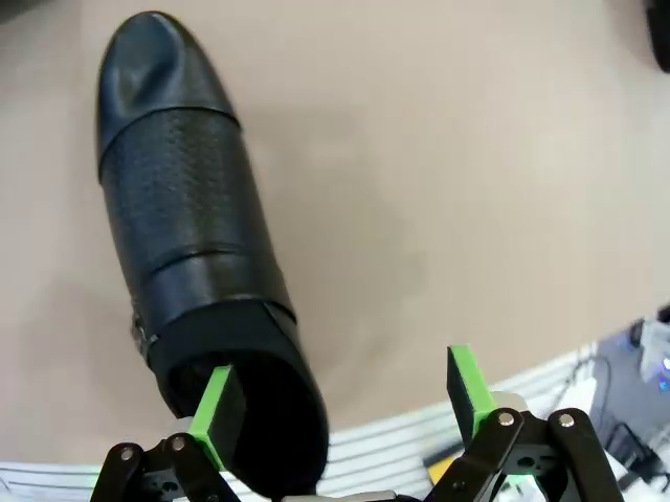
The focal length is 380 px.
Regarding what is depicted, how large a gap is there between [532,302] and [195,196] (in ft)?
0.893

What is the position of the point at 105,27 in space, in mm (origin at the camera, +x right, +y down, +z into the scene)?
(-141, -139, 171)

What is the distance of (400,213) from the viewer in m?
0.245

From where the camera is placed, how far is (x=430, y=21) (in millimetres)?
217

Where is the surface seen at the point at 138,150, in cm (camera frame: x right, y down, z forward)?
(-9.1, -4.9, 15.3)

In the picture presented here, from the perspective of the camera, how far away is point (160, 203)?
149 mm

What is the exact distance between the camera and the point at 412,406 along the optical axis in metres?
0.286

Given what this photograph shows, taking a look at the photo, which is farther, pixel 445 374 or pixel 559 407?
pixel 559 407

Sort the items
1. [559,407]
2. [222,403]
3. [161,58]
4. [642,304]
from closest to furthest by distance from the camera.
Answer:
[222,403]
[161,58]
[642,304]
[559,407]

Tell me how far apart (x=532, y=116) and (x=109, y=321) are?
33.5 cm

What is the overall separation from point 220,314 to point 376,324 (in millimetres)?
142

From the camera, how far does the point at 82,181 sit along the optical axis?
192mm

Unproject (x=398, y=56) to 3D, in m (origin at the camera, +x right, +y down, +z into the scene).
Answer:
(0.039, -0.128, 0.219)

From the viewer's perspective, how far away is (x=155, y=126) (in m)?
0.155

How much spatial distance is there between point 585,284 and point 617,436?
257.4 cm

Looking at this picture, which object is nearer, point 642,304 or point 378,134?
point 378,134

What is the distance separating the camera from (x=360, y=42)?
0.694 feet

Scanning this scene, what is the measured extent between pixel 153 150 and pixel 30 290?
14.8 centimetres

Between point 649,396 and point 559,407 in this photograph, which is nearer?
point 559,407

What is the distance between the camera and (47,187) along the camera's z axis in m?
0.186

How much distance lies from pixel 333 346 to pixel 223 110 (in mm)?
166

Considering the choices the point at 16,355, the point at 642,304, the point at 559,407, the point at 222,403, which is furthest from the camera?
the point at 559,407

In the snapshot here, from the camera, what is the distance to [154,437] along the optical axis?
24.2cm
